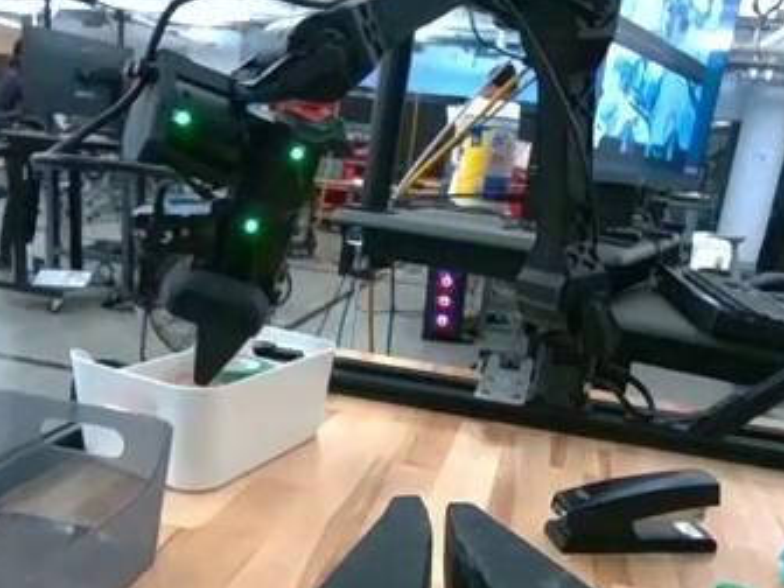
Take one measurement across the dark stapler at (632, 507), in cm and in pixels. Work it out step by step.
Physical size: about 5.4 cm
Edges: (632, 477), (632, 551)
Size in pixels = 551 - 477 = 74 px
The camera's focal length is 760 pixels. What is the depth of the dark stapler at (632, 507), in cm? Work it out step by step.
Distance = focal length * physical size / size in pixels = 760 * 5.4 / 74 = 55.5 cm
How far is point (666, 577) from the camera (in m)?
0.508
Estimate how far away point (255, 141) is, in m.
0.506
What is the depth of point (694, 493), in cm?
53.5
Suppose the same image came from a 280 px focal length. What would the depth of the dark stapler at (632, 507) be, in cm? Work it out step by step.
Distance = focal length * physical size / size in pixels = 280 * 5.4 / 74 = 20.4 cm
